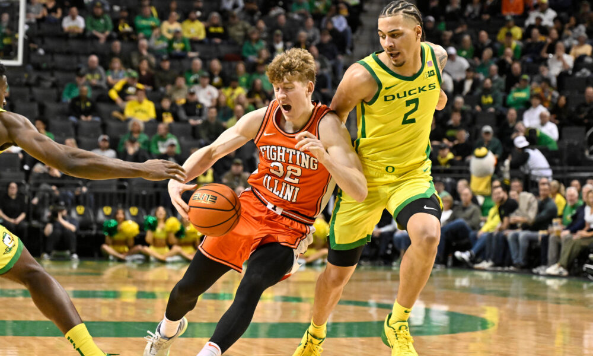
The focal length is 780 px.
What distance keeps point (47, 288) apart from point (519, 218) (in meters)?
10.6

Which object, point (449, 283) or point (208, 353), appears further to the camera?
point (449, 283)

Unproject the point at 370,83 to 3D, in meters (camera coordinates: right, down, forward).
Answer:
(0.48, -0.61, 5.09)

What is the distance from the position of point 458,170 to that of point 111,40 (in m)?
8.30

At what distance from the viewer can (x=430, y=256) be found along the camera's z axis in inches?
190

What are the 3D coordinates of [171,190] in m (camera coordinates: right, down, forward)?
(-0.76, 0.08, 4.77)

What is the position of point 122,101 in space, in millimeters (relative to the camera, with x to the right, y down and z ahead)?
(-3609, -1580, 16250)

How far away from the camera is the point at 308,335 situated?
206 inches

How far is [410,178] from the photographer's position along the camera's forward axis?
5145 millimetres

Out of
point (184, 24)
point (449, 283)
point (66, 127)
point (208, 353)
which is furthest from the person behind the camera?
point (184, 24)

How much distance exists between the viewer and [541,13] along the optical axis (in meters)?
20.0

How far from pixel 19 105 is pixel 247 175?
469 cm

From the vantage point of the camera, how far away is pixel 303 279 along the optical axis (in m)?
11.8

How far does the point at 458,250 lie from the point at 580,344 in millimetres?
8634

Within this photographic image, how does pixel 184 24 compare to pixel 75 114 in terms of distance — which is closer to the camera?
pixel 75 114

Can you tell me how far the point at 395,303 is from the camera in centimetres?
509

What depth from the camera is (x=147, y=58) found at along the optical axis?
17.1m

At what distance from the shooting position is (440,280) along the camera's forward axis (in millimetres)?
11766

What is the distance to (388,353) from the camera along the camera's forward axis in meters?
5.52

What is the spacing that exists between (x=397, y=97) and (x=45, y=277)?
244cm

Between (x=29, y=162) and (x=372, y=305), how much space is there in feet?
29.1

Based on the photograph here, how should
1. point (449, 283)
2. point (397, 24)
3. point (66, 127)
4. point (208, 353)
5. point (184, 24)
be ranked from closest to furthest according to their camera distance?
point (208, 353)
point (397, 24)
point (449, 283)
point (66, 127)
point (184, 24)
